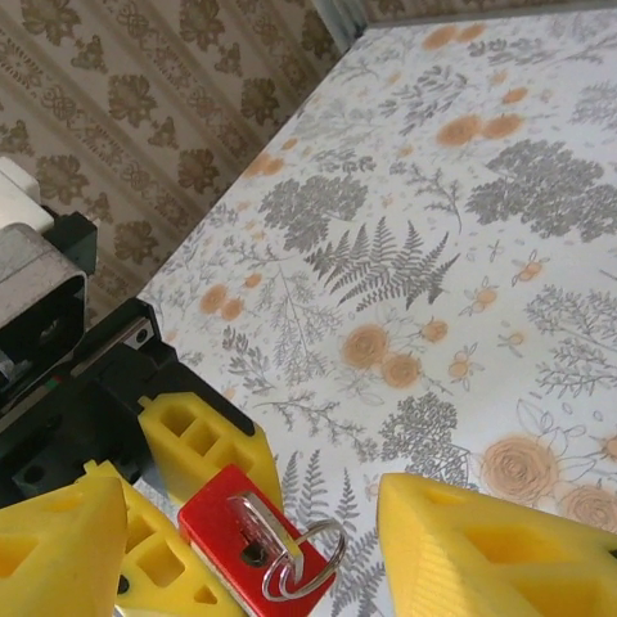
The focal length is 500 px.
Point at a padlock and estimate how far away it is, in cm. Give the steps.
Pixel: (265, 562)
Opposite edges: (183, 507), (328, 587)
Size in pixels = √((328 − 183)² + (587 − 507)²) = 166 px
Physical size ≈ 4.0 cm
Depth = focal length × physical size / size in pixels = 500 × 4.0 / 166 = 12.0 cm
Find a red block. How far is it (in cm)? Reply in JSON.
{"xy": [208, 519], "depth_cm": 12.7}
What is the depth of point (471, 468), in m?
0.312
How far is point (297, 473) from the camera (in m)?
0.386
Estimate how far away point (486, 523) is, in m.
0.071
